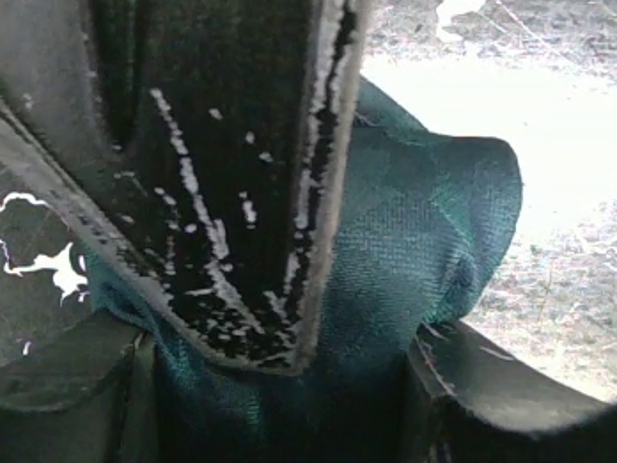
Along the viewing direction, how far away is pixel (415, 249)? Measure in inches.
4 inches
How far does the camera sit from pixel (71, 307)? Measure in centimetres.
16 centimetres
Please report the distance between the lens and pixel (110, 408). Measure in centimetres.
7 centimetres
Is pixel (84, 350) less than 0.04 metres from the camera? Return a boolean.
False
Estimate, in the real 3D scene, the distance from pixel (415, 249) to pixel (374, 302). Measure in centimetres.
1 centimetre
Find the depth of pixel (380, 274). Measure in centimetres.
9 centimetres
